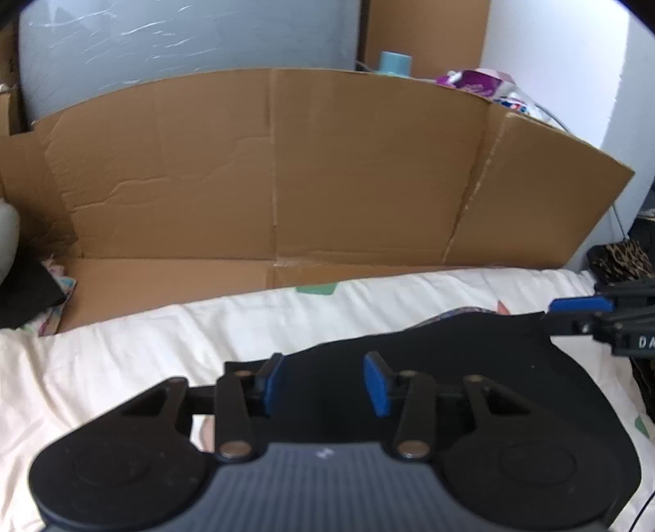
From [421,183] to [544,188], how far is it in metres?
0.136

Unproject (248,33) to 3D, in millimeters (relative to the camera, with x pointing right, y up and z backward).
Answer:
(-76, 230, -228)

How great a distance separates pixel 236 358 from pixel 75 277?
269mm

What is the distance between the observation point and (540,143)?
0.696 feet

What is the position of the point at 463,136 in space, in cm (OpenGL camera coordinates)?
(12.5, 12.3, -24.7)

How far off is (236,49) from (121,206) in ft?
0.671

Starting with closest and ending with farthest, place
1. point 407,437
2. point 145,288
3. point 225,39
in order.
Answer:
point 407,437 < point 225,39 < point 145,288

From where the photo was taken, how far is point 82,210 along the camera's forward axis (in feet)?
0.901

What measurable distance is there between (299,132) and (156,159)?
5.60 inches

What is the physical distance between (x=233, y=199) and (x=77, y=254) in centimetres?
25.1

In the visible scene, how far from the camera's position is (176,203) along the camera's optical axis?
285 mm

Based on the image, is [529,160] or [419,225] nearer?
[529,160]

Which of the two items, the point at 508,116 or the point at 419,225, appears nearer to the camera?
the point at 508,116

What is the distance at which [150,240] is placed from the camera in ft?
1.013

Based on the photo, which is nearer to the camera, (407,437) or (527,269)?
(407,437)

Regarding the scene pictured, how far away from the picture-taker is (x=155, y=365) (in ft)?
0.662

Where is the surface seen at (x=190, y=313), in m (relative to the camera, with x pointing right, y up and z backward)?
(-0.117, -0.039, -0.240)

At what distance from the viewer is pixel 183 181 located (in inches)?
10.64

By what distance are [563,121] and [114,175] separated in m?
0.561

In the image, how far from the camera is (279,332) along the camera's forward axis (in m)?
0.239

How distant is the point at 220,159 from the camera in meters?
0.260

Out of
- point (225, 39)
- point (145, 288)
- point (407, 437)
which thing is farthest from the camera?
point (145, 288)

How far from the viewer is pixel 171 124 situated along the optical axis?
0.232 meters
